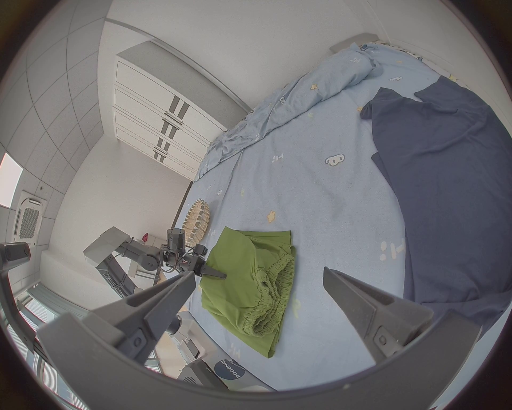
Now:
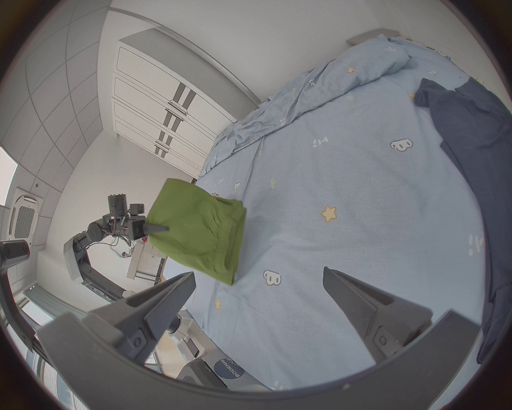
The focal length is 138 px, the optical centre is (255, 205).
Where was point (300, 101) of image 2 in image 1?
[271, 119]
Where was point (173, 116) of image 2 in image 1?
[169, 125]
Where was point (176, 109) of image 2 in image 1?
[172, 119]
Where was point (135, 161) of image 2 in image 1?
[135, 165]
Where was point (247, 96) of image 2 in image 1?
[238, 105]
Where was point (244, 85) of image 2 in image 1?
[235, 95]
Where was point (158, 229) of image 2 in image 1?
moved
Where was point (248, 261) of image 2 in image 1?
hidden
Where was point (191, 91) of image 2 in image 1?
[185, 103]
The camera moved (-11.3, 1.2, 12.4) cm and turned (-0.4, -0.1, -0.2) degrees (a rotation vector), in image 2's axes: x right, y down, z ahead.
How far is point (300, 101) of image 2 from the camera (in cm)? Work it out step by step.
Same point in image 1: (271, 119)
Lens distortion: too large to triangulate
Depth by eye ≈ 49.2 cm
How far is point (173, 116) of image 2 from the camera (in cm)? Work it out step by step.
Same point in image 1: (169, 125)
Lens distortion: too large to triangulate
Depth by eye ≈ 123.7 cm
